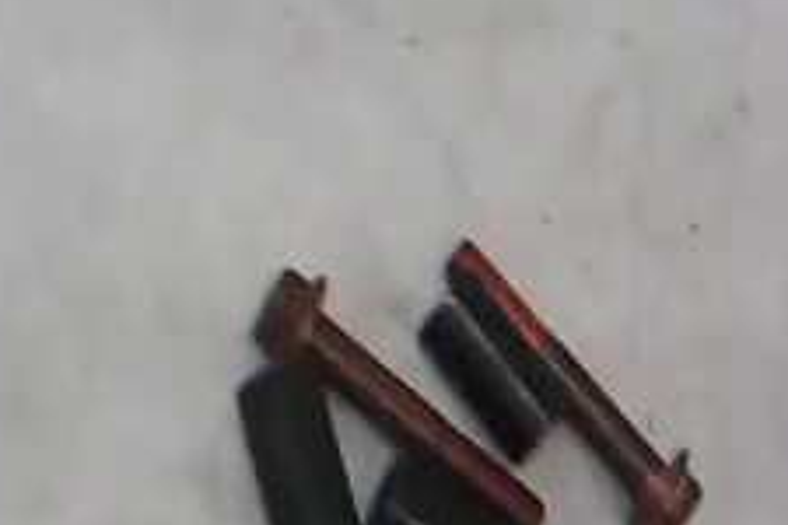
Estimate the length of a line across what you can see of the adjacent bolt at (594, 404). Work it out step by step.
Actual size ≈ 6.6 cm
Edge pixels: (470, 242), (685, 523)
Size in the image = √((685 - 470)² + (523 - 242)²) = 354 px
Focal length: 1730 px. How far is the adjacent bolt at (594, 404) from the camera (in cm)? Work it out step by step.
Distance from the camera = focal length × actual size / size in the image = 1730 × 6.6 / 354 = 32.3 cm
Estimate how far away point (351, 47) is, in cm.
34.0
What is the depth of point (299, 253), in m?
0.319
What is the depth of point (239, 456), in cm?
30.1
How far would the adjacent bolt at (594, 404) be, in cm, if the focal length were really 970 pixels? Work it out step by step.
Distance from the camera = focal length × actual size / size in the image = 970 × 6.6 / 354 = 18.1 cm
